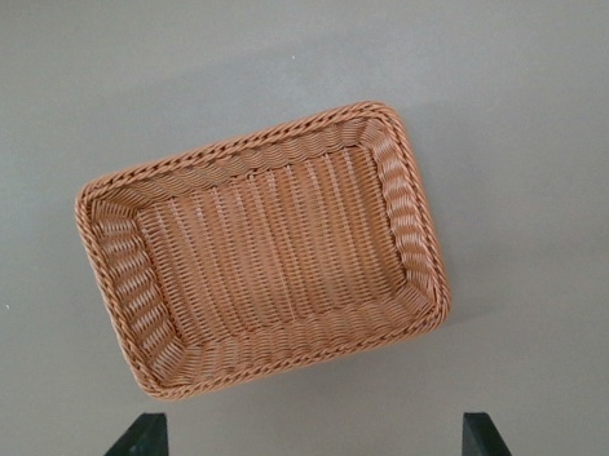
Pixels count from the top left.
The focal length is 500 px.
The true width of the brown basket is 23.8cm.
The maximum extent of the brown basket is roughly 34.1cm.
